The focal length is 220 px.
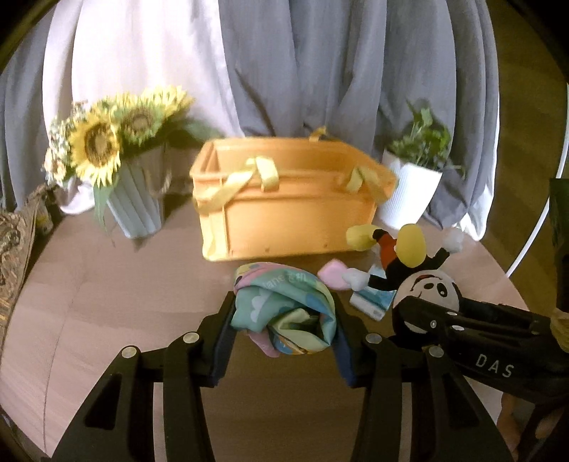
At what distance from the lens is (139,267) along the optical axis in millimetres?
300

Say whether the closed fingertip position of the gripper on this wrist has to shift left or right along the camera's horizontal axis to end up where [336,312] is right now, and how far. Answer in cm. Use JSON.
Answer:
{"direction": "right", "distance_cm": 2.6}

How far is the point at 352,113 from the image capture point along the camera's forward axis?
0.38 m

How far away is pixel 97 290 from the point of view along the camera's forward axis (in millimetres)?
249

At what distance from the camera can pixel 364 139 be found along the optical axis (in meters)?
0.43

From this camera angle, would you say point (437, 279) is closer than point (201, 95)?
Yes

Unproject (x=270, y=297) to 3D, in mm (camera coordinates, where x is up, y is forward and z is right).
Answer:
(-25, 96, -5)

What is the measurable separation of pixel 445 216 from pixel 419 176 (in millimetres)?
200

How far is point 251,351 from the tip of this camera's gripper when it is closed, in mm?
132

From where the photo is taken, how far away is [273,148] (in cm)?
38.9

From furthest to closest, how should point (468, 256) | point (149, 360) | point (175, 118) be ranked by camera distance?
point (468, 256)
point (175, 118)
point (149, 360)

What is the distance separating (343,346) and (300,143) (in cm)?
39.4

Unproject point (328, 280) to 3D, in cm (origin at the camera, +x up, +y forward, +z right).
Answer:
(-5.3, 29.0, 6.4)

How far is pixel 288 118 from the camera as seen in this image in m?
0.41

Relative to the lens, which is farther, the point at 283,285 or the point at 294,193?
the point at 294,193

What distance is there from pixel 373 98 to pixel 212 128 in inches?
13.33

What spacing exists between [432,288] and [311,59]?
1.448ft

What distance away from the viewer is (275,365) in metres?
0.21

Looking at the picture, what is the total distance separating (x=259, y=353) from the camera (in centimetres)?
22.1

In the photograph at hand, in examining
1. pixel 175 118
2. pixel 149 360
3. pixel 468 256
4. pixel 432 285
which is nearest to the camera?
pixel 149 360

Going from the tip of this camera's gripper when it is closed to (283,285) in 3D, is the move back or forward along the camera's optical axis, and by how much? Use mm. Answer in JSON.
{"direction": "back", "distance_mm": 34}

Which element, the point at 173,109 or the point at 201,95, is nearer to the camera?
the point at 173,109

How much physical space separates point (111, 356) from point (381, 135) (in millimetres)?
703

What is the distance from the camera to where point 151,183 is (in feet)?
0.98

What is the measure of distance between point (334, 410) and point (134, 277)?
32.8 cm

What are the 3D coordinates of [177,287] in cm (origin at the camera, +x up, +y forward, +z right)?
(-6.5, 28.0, -14.7)

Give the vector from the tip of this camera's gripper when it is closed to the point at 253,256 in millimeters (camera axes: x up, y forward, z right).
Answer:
(13, 194, -43)
